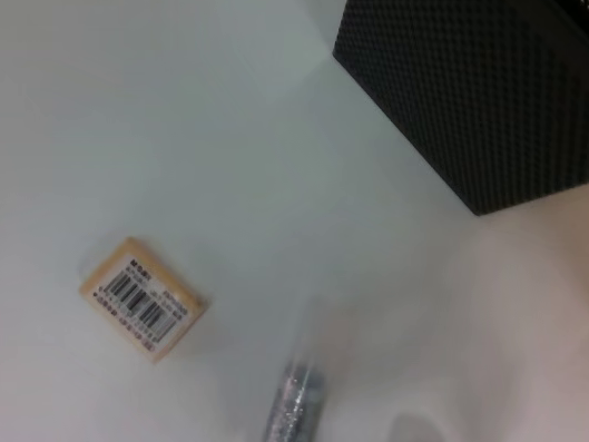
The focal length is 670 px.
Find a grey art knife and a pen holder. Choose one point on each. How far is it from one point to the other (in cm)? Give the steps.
Grey art knife: at (295, 409), depth ≈ 19.8 cm
Pen holder: at (500, 51), depth ≈ 12.9 cm
Difference in the image plane ≈ 9.9 cm
Depth difference = 19.8 − 12.9 = 6.9 cm
Distance = √(difference in the image plane² + depth difference²) = √(9.9² + 6.9²) = 12.1 cm
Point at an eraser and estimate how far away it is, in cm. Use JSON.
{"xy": [143, 297], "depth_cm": 20.1}
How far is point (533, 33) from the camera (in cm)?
11.6
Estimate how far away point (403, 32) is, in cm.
15.9
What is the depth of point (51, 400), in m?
0.20
